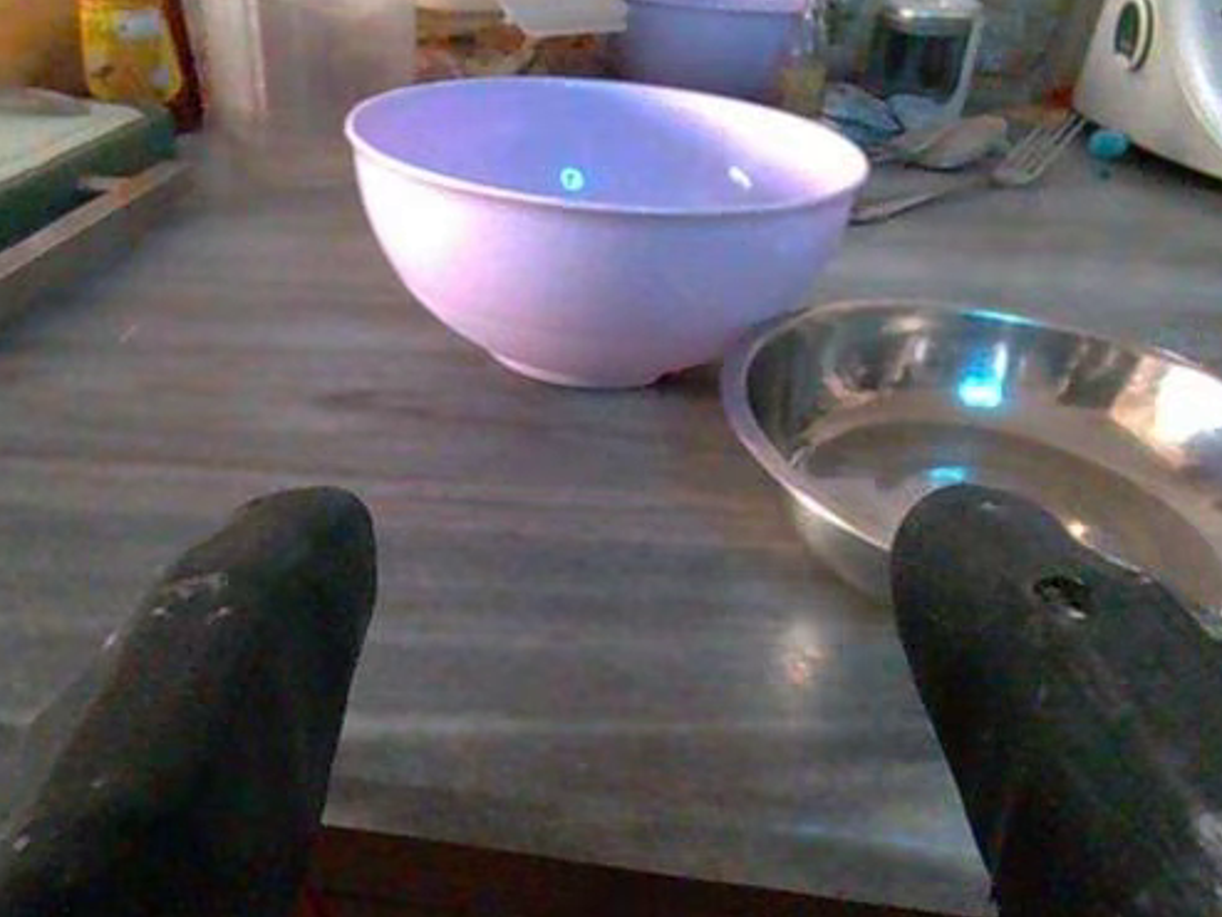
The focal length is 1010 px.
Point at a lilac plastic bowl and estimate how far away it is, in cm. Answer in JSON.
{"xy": [601, 231], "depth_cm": 22.2}
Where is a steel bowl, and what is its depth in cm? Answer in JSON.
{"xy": [871, 405], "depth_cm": 25.6}
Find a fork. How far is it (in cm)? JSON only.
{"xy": [1029, 157], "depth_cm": 53.3}
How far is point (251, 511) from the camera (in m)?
0.095
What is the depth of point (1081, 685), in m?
0.067
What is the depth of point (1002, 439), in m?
0.253
